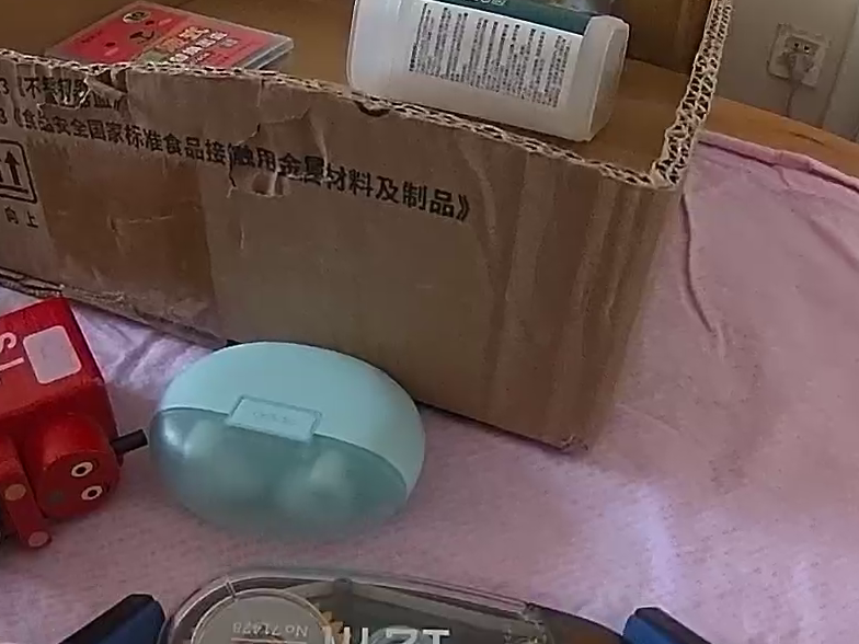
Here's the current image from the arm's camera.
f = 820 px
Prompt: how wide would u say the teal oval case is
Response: 5.8 centimetres

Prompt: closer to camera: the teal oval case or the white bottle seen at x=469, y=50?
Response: The teal oval case

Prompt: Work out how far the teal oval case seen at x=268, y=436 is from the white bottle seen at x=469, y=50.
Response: 14.7 centimetres

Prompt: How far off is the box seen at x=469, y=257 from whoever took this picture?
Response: 15.9 centimetres

